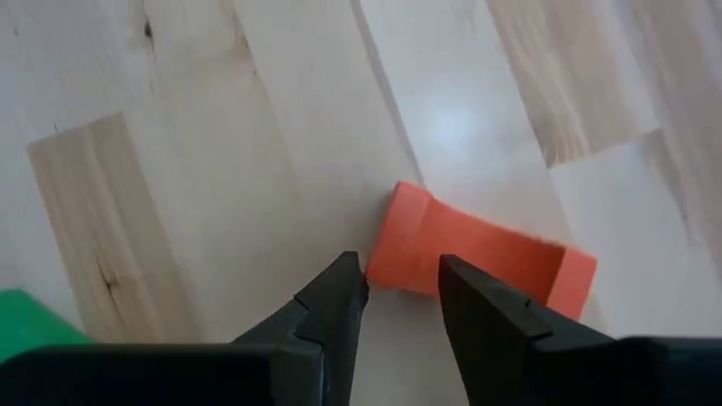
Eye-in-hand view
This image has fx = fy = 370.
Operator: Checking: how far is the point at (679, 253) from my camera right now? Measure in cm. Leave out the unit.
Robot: 12.8
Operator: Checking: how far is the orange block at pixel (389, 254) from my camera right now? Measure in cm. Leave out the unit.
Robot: 11.1
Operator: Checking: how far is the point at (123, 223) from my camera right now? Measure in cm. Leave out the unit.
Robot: 13.2
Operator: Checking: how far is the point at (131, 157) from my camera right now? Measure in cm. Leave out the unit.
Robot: 13.3
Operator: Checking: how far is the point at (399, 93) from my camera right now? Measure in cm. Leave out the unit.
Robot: 13.2
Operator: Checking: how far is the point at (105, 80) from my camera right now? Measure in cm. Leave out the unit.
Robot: 13.4
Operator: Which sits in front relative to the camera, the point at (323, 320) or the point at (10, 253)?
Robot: point at (323, 320)
